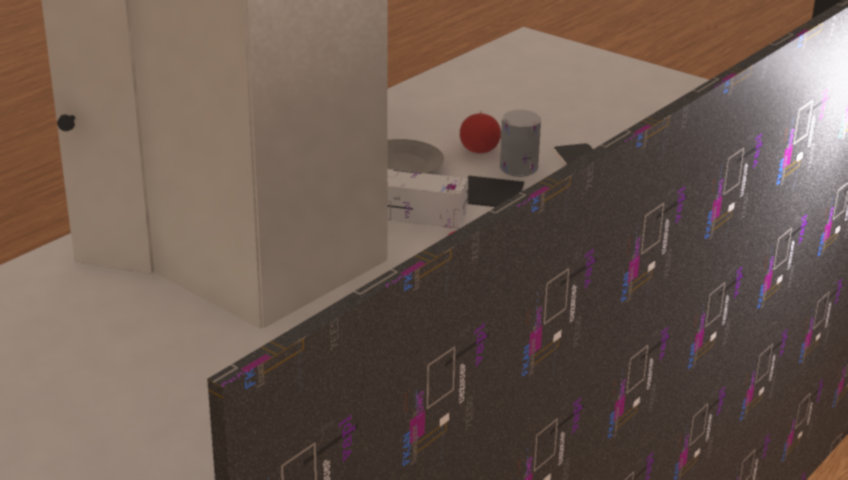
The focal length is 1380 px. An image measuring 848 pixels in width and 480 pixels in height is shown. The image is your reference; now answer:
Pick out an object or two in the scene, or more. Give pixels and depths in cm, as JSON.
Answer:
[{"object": "box", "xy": [426, 198], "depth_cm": 241.3}]

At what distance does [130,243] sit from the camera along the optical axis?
2.255 m

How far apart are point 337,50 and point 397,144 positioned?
65.5 cm

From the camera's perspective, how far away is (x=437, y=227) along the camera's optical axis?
7.980ft

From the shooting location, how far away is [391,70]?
15.327 ft

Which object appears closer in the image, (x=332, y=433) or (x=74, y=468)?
(x=332, y=433)

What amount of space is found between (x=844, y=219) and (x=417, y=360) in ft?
4.090

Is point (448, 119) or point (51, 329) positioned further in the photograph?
point (448, 119)

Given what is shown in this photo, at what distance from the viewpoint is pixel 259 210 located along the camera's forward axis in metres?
2.041

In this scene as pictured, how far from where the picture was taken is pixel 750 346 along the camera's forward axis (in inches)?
89.64

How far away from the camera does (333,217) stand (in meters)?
2.180

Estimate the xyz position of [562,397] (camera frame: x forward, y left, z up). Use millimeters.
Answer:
(1779, -179, -204)

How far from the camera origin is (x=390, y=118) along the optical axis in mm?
2839

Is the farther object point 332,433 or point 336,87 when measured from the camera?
point 336,87

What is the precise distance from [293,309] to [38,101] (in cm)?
251.0

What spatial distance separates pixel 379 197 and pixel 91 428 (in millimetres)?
615

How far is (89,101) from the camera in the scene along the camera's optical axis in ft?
7.039

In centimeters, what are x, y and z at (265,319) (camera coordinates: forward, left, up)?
(213.5, 24.6, -12.3)
